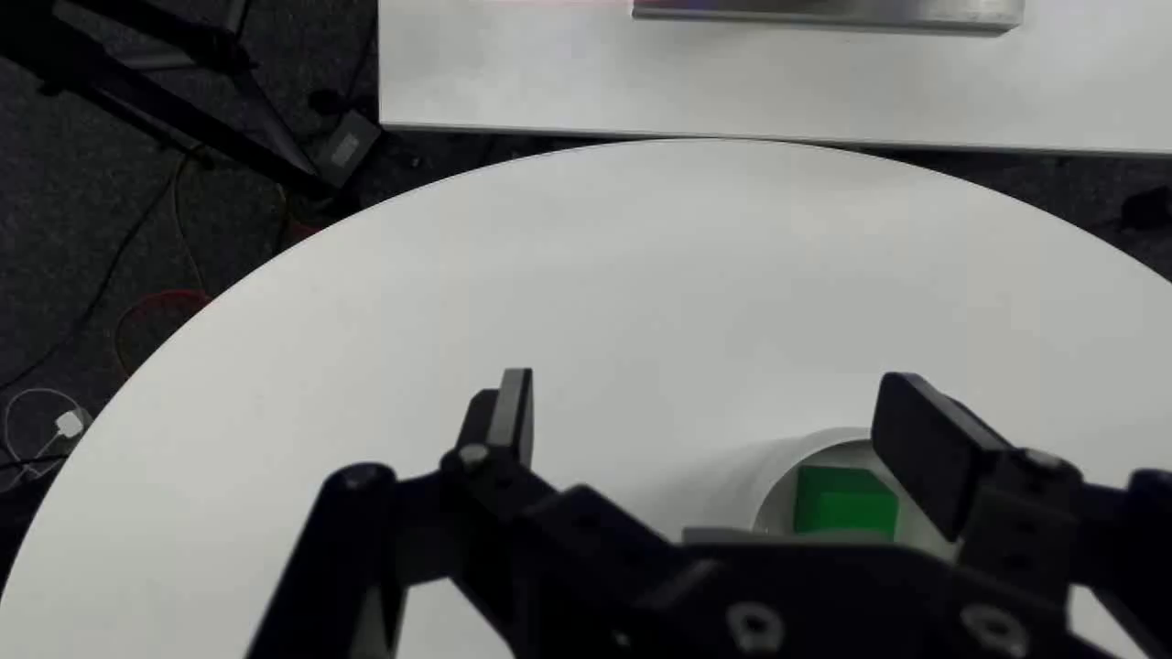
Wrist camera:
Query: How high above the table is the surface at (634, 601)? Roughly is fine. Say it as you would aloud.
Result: Three hundred eighty-two millimetres
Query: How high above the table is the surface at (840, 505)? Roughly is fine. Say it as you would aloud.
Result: Sixty-one millimetres
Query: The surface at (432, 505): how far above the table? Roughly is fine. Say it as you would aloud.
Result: Three hundred forty-seven millimetres
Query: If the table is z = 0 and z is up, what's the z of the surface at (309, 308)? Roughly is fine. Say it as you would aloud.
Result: Zero millimetres
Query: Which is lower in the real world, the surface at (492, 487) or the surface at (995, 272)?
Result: The surface at (995, 272)
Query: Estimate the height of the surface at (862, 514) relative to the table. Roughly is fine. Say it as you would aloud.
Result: Sixty-one millimetres
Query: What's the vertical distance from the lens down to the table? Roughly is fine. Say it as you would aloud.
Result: Four hundred fifty-four millimetres
